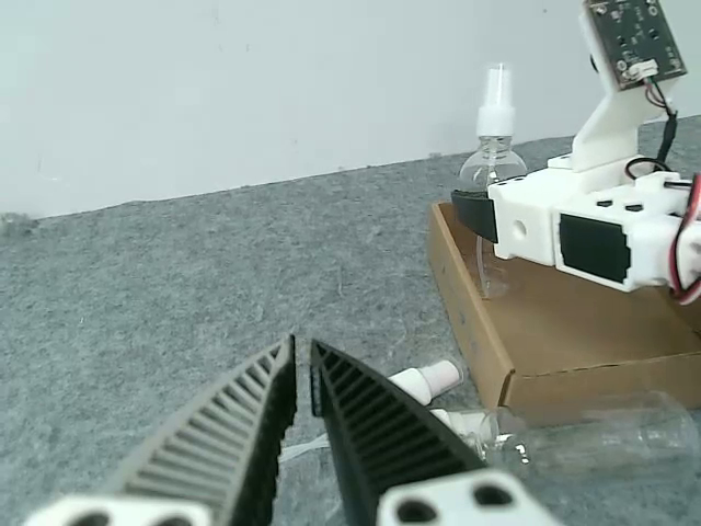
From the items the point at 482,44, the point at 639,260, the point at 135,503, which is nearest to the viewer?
the point at 135,503

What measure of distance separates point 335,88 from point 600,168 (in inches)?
13.03

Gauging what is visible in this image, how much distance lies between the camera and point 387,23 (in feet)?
1.681

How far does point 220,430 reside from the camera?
0.306 feet

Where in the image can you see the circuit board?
[630,33]

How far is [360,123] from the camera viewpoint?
558 millimetres

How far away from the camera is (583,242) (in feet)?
0.785

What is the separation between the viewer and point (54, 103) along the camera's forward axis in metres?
0.485

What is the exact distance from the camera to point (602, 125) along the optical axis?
25.8cm

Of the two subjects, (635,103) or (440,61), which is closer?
(635,103)

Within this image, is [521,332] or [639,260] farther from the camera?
[521,332]

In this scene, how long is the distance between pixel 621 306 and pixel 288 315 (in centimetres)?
25.1

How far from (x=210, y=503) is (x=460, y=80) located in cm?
55.4

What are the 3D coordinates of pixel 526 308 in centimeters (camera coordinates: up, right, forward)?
(-3.4, 13.8, 37.6)

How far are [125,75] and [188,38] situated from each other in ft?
0.235

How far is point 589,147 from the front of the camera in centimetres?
26.6

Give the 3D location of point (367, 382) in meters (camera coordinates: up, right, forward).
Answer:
(-0.026, 0.005, 0.110)

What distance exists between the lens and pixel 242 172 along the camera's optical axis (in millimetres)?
559
